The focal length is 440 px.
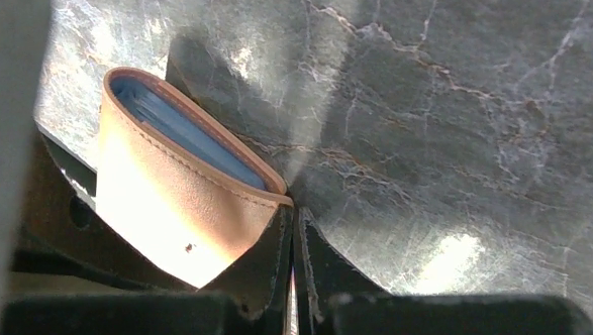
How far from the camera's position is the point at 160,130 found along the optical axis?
14.9 centimetres

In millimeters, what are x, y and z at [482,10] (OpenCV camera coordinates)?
(35, -29, 81)

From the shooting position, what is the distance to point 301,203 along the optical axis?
0.149 meters

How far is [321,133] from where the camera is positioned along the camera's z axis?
12.4cm

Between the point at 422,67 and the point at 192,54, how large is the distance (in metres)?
0.077

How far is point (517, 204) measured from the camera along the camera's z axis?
0.099 m

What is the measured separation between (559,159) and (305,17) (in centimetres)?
6.4

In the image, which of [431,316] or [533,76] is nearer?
[431,316]

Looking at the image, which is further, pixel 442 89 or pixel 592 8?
pixel 442 89

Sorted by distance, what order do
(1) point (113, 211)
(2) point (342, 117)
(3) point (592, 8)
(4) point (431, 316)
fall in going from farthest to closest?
(1) point (113, 211)
(2) point (342, 117)
(3) point (592, 8)
(4) point (431, 316)

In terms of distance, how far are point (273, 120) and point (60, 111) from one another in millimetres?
158

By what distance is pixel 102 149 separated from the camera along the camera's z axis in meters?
0.170

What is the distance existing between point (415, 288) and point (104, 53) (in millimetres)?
145

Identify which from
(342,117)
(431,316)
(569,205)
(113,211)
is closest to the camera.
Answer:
(431,316)

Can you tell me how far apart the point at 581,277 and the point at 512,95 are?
0.048 meters

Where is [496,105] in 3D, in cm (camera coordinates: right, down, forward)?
(4.1, -1.3, 8.9)

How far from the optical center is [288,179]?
14.6cm

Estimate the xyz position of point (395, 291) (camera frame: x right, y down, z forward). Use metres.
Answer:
(0.033, 0.041, 0.144)

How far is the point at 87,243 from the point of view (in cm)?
9.8

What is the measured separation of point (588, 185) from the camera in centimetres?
8.6

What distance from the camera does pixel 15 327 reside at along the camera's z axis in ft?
0.106

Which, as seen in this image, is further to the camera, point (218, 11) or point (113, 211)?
point (113, 211)

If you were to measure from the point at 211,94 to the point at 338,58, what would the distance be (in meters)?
0.055
